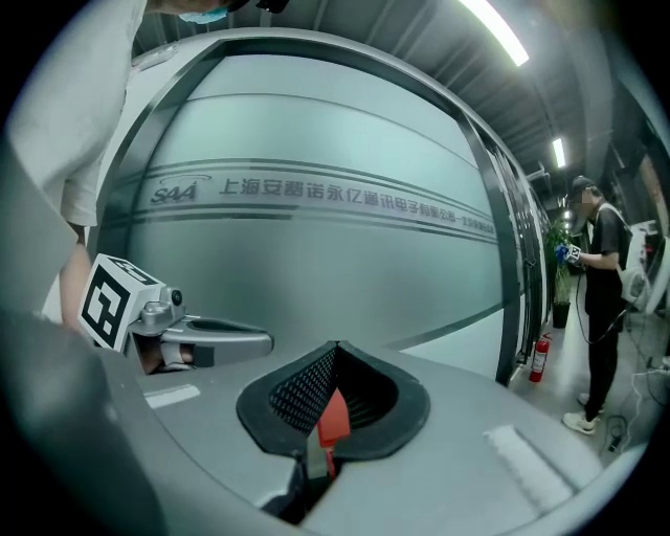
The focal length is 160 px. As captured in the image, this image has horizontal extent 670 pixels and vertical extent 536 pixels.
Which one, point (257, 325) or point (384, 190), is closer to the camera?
point (257, 325)

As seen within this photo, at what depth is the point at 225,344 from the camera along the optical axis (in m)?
0.109

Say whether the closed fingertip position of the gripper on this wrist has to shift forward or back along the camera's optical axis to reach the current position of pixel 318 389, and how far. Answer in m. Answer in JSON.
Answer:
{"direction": "back", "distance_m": 0.030}

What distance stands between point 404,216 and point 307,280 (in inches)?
17.27

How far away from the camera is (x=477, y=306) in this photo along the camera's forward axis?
0.683 meters

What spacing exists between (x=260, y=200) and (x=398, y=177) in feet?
1.785

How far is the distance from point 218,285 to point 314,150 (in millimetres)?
542

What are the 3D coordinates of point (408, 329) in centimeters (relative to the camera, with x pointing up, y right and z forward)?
(-23.5, 26.4, 52.4)

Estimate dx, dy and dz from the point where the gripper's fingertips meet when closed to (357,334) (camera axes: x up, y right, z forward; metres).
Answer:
(-0.163, 0.073, 0.358)

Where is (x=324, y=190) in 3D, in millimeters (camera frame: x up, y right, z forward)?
(244, -40, 487)

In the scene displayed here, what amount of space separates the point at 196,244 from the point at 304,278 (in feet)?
1.081

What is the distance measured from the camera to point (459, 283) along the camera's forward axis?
2.100 feet

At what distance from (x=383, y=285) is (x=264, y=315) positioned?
377mm

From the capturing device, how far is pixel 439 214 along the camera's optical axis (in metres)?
0.645

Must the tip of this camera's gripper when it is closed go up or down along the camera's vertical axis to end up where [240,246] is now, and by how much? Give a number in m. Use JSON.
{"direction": "up", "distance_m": 0.103}

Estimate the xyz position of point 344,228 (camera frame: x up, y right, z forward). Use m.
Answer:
(0.114, 0.027, 0.493)

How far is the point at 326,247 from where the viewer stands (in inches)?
18.42

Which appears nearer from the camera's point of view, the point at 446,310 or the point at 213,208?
the point at 213,208

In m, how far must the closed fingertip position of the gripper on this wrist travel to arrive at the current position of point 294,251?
0.363

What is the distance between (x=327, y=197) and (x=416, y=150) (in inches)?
24.03

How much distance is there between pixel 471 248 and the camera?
70.8cm

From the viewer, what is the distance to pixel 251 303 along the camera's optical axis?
0.392m

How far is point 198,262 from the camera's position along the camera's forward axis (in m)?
0.358

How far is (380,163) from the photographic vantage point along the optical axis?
0.574 metres
